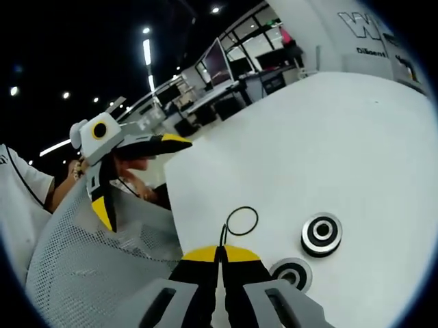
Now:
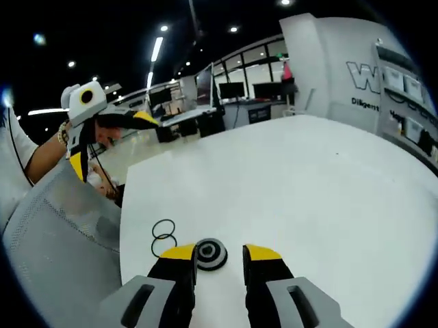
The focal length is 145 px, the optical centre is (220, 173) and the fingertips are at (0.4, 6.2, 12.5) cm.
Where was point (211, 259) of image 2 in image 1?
[328, 241]
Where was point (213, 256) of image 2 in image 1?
[331, 237]
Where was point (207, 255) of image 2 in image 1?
[323, 237]
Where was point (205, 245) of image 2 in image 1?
[318, 223]
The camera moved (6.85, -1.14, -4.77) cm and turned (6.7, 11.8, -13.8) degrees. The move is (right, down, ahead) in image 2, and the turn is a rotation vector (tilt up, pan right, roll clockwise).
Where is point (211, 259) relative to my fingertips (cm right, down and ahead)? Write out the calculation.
Match in image 1: (328, 241)
Lens distortion: too large to triangulate
Depth ≈ 14.5 cm
Right of the camera ≈ -1.1 cm
Down from the camera ≈ 9.8 cm
Offset = (right, down, depth) - fingertips = (-1.1, 9.8, 14.5) - (0.4, 6.2, 12.5) = (-1.5, 3.6, 2.0) cm
If I closed now, would that point be between the fingertips? no
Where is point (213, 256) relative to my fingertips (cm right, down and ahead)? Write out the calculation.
Match in image 1: (331, 237)
Lens distortion: too large to triangulate
Depth ≈ 14.7 cm
Right of the camera ≈ -0.8 cm
Down from the camera ≈ 9.5 cm
Offset = (right, down, depth) - fingertips = (-0.8, 9.5, 14.7) - (0.4, 6.2, 12.5) = (-1.2, 3.3, 2.2) cm
If I closed now, would that point be between the fingertips? no
